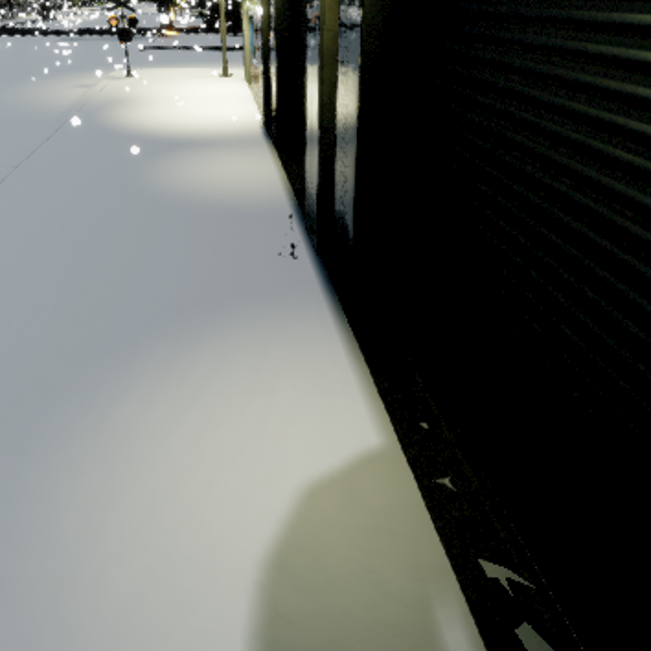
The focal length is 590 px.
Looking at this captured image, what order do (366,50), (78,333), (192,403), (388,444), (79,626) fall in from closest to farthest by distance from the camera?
1. (79,626)
2. (388,444)
3. (192,403)
4. (366,50)
5. (78,333)

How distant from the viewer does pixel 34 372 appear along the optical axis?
5.21 metres

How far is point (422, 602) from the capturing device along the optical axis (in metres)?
3.50

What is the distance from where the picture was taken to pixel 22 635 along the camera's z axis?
3277 mm

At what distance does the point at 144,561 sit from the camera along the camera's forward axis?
3.66 m

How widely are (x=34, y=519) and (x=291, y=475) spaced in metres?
1.68

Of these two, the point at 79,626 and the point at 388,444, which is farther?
the point at 388,444

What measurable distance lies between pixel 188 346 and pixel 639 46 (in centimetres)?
441

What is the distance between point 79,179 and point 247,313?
589 centimetres

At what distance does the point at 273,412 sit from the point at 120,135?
10701 millimetres

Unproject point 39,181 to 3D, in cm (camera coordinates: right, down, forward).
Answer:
(-509, -257, 1000)

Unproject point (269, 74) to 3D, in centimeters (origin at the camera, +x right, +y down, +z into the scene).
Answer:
(-139, -610, 1354)

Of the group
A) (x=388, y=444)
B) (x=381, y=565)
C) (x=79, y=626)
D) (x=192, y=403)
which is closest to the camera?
(x=79, y=626)

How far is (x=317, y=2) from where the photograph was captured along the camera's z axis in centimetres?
608

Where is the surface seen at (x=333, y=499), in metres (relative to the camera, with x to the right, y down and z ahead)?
(0.04, 1.13, 4.10)

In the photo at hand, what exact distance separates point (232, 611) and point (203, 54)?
112 ft

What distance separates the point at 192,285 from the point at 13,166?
6.49 m

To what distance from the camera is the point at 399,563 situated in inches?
146

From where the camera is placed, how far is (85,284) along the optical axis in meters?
6.67

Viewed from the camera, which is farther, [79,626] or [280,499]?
[280,499]

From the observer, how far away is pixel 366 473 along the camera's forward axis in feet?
14.1

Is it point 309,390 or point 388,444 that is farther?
point 309,390

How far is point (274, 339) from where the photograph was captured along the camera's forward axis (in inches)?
226
